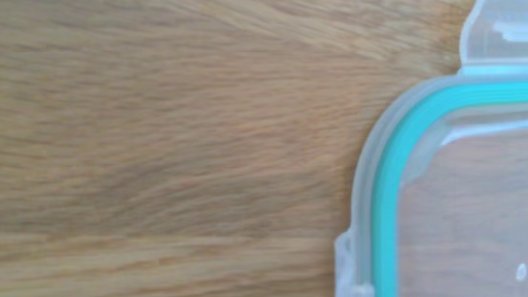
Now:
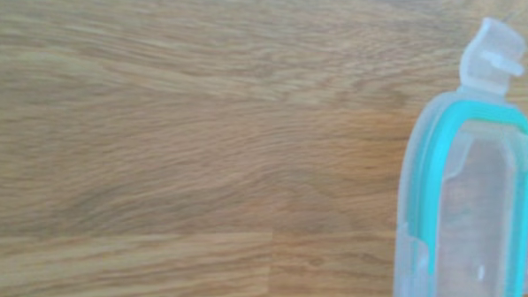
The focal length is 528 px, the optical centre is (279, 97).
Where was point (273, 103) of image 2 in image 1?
[378, 66]
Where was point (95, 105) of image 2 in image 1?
[153, 39]
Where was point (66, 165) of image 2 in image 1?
[105, 125]
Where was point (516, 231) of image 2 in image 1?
out of view
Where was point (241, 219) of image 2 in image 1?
[327, 220]
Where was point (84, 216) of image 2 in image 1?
[124, 203]
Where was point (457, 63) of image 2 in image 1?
out of view
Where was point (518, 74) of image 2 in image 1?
out of view
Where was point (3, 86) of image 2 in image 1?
out of view
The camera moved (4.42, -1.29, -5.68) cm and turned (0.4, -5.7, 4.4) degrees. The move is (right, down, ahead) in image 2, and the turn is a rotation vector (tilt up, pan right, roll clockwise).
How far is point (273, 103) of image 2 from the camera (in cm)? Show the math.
Same point in image 1: (378, 66)
Lens distortion: small
Without the rotation = (378, 66) rotated by (-0.4, 5.7, -4.4) degrees = (431, 59)
Disparity in x = 431 - 273 = 158 px
Pixels from centre = 431 - 279 = 152 px
Depth = (focal length · move right - pixels from centre · move ahead) / disparity = (528 · 4.42 - 152 · (-5.68)) / 158 = (2333.76 - (-863.36)) / 158 = 3197.12 / 158 = 20.2 cm
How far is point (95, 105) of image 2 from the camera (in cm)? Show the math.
Same point in image 1: (153, 39)
Lens distortion: small
Without the rotation = (153, 39) rotated by (-0.4, 5.7, -4.4) degrees = (204, 51)
Disparity in x = 204 - 95 = 109 px
Pixels from centre = 204 - 279 = -75 px
Depth = (focal length · move right - pixels from centre · move ahead) / disparity = (528 · 4.42 - (-75) · (-5.68)) / 109 = (2333.76 - 426) / 109 = 1907.76 / 109 = 17.5 cm
